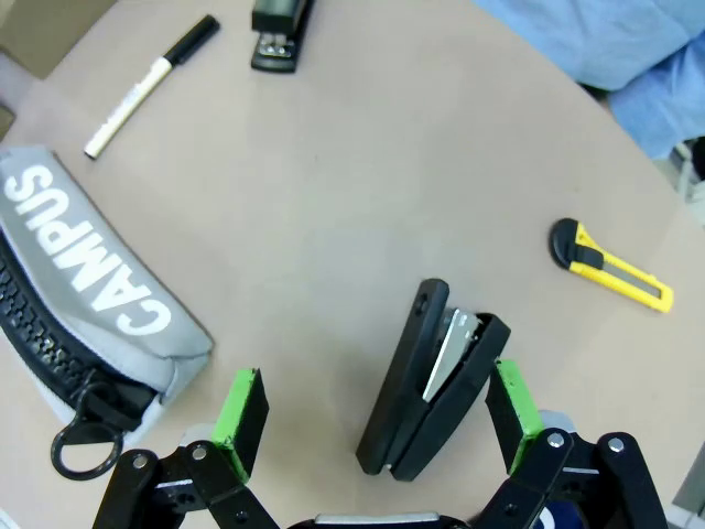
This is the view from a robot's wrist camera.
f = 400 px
Input: Could you estimate how far the stapler at (431, 381) is from the camera?
a) 377 mm
b) 219 mm
Output: b)
Input: What is the distance between the camera and the surface at (208, 298)?
a) 420 mm
b) 238 mm
Output: b)
Input: Need the farther of the surface at (165, 277) and the surface at (696, 284) from the camera.
a) the surface at (165, 277)
b) the surface at (696, 284)
Output: b)
